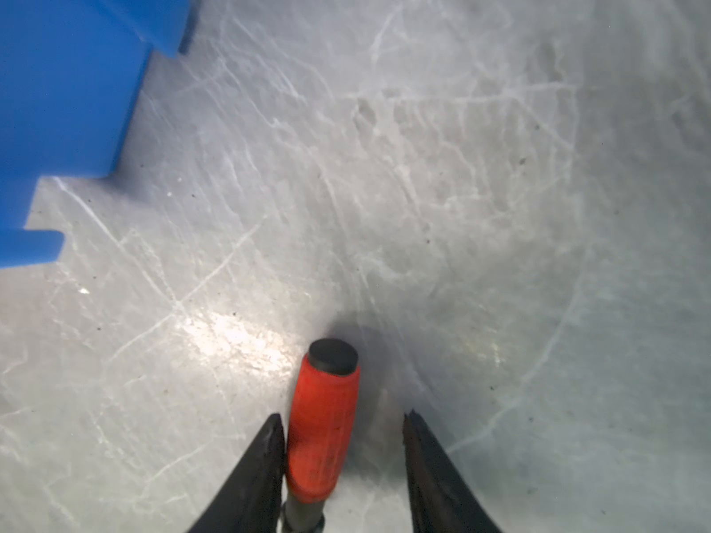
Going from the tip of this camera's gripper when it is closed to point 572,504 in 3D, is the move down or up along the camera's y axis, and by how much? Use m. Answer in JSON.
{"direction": "down", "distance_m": 0.023}

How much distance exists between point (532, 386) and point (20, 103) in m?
0.148

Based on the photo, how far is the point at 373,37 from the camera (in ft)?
0.274

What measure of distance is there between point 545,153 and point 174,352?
0.131 metres

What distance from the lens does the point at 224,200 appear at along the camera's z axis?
9.3 centimetres

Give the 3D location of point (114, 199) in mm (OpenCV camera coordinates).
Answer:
(-80, -21, 96)

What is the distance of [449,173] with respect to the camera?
0.087 meters

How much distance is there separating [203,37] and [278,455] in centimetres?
11.6

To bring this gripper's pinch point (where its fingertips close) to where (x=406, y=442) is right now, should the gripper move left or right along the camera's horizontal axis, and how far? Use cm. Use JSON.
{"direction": "right", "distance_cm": 2.0}

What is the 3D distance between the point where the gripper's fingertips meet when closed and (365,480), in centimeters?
2.4

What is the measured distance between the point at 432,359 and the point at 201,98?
0.104 metres

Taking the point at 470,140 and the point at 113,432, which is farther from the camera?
the point at 113,432

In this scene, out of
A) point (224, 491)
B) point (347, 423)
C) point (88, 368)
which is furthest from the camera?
point (88, 368)

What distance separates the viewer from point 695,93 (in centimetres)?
8.0

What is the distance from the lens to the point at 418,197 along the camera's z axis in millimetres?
89

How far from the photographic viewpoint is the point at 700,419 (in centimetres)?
9.2

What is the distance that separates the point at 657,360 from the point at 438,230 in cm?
7.3

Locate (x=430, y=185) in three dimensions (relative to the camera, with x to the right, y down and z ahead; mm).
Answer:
(22, -22, 88)

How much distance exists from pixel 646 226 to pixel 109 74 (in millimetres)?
153

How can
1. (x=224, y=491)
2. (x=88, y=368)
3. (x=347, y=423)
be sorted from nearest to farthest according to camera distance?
(x=224, y=491)
(x=347, y=423)
(x=88, y=368)

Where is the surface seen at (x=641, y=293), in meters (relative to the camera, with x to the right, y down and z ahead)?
(0.082, 0.007, 0.089)

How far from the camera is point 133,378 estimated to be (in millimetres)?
105

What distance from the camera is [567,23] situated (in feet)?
0.262

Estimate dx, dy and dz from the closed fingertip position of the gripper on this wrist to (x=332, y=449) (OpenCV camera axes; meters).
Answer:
(-0.003, 0.000, -0.011)

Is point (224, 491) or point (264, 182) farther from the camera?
point (264, 182)

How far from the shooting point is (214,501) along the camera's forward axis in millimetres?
62

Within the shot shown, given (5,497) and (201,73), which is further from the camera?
(5,497)
